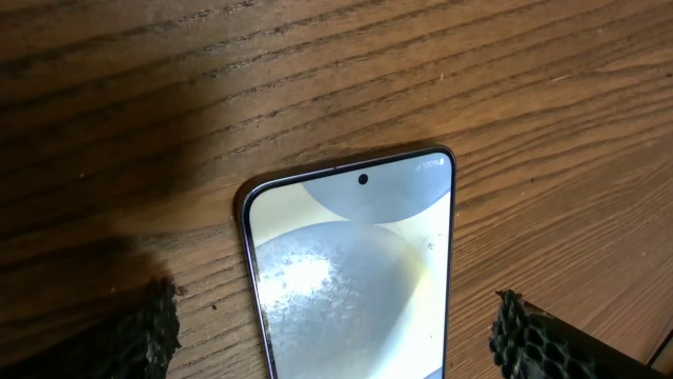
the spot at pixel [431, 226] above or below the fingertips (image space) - above
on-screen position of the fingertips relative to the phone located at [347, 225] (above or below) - below
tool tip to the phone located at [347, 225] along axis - 2.2 cm
